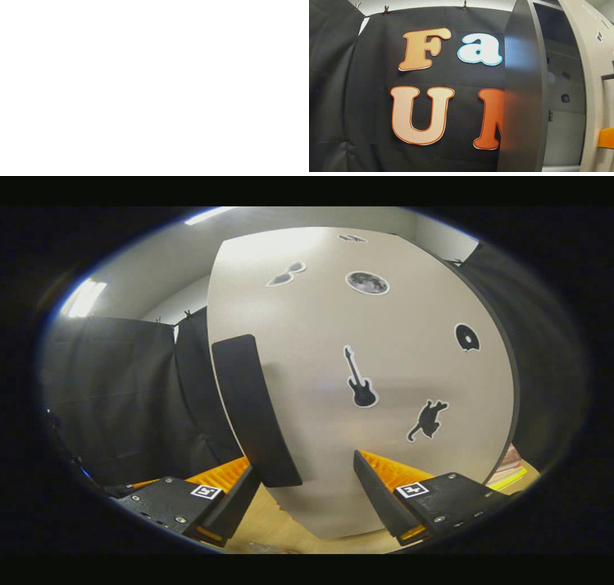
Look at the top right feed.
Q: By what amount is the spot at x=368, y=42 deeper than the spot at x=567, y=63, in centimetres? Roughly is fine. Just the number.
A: 26
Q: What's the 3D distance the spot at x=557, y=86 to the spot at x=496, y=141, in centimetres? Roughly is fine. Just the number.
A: 38
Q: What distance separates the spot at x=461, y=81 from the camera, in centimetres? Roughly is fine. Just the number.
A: 80
